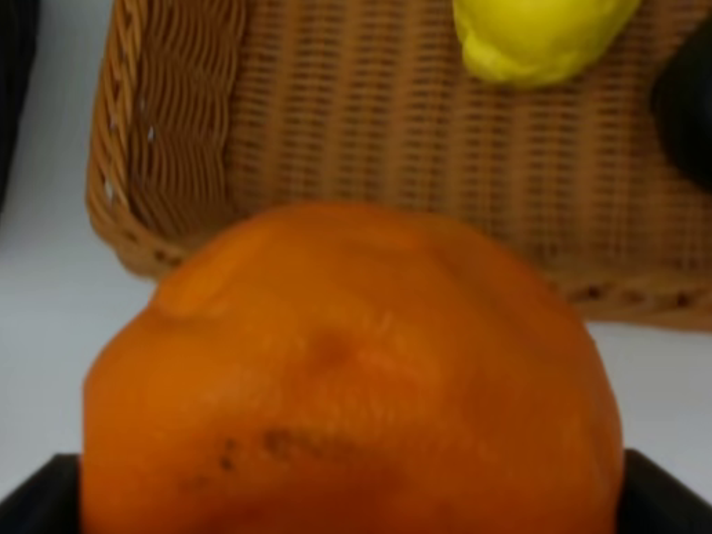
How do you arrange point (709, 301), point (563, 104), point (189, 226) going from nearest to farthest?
point (709, 301) < point (189, 226) < point (563, 104)

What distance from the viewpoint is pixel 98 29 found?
370 mm

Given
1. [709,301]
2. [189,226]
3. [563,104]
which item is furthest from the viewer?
[563,104]

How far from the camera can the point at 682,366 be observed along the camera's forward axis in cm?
31.2

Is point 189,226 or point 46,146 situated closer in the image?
point 189,226

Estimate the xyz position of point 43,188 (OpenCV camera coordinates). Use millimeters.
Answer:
(-135, -34, 356)

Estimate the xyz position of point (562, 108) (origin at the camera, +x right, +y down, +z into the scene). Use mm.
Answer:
(79, -61, 324)

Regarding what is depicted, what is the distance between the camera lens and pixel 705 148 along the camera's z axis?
0.890 feet

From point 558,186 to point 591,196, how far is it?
0.01 meters

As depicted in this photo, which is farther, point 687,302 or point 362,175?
point 362,175

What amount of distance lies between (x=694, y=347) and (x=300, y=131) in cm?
17.0

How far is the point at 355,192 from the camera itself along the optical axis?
0.32 metres

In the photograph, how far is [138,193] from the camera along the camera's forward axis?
27.6 cm

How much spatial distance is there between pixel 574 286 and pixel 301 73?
0.15 meters

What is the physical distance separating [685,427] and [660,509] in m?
0.21

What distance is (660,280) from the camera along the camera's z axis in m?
0.25

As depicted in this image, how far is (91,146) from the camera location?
27.8cm

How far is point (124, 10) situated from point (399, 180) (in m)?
0.12

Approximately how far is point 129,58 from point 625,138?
7.19 inches

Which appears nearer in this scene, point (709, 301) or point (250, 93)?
point (709, 301)

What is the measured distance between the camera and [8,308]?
345 mm

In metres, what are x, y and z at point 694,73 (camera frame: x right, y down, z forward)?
(0.105, -0.060, 0.268)

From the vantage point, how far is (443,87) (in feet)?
1.09
